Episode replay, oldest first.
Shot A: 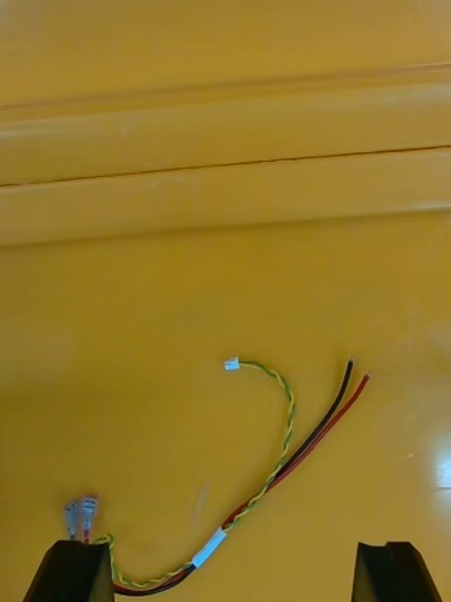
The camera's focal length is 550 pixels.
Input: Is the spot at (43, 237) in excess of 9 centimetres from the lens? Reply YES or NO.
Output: YES
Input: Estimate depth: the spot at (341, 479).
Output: Its depth is about 24.2 centimetres.
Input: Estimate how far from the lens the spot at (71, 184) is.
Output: Close to 13.7 centimetres.
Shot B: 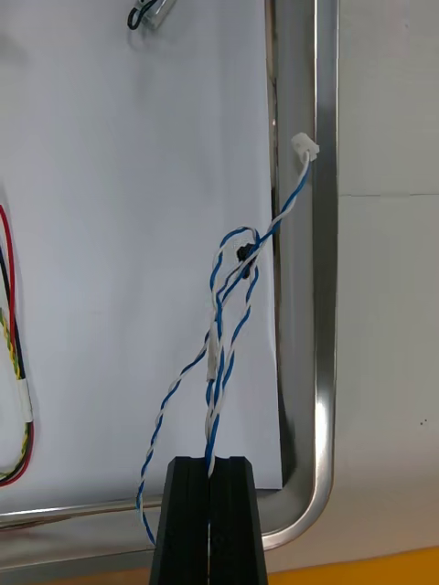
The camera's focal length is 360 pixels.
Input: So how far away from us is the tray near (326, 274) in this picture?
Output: It's 16.7 centimetres away.
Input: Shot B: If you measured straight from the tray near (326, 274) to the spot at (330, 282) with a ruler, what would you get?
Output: Around 0.4 centimetres, point to point.
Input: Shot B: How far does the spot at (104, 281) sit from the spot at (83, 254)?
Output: Estimated: 1.7 centimetres.
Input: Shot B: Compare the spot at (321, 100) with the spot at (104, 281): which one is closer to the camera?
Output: Going with the spot at (321, 100).
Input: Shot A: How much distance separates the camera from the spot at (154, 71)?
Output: The spot at (154, 71) sits about 18.7 centimetres away.
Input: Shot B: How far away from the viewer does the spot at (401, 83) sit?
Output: The camera is 18.7 centimetres from the spot at (401, 83).
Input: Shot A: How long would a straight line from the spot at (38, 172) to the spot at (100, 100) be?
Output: About 6.5 centimetres, straight-line.
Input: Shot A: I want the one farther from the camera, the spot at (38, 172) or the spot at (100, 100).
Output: Probably the spot at (100, 100).
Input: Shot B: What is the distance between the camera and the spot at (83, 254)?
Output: That's 18.1 centimetres.
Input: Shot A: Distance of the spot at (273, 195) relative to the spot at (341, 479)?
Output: It's about 15.5 centimetres.
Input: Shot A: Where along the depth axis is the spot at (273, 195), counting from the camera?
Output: Close to 13.7 centimetres.
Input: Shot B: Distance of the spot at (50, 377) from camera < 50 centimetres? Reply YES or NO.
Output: YES
